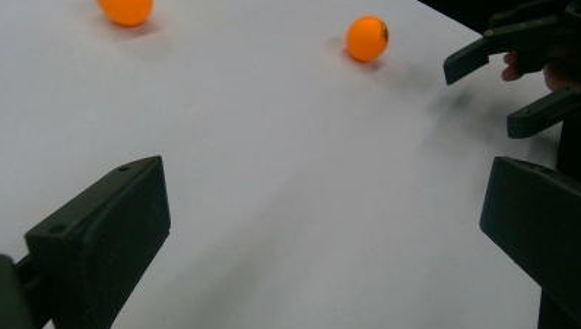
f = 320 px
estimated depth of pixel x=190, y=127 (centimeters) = 20.6
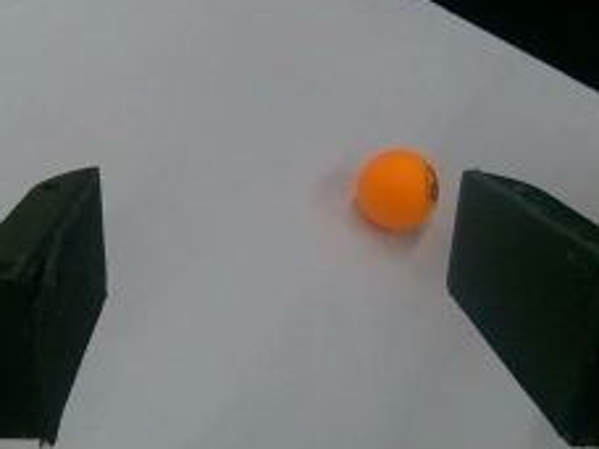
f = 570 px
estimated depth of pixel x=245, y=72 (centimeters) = 34.6
